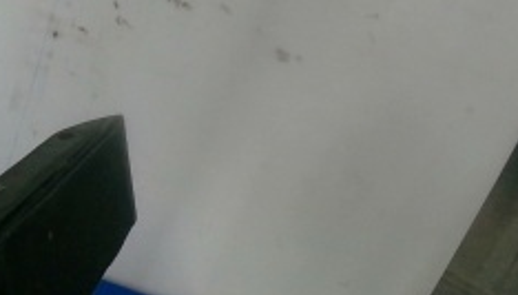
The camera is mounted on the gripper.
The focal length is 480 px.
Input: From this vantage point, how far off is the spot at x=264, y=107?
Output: About 301 mm.
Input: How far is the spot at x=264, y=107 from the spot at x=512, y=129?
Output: About 160 mm.
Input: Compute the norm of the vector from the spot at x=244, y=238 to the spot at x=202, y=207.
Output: About 35 mm.
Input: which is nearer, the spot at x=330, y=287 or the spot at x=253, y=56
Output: The spot at x=253, y=56.
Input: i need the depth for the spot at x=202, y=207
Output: About 326 mm.
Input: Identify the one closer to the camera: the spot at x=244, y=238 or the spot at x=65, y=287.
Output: The spot at x=65, y=287.
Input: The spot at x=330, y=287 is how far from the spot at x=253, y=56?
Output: About 169 mm.
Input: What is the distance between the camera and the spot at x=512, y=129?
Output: About 296 mm.
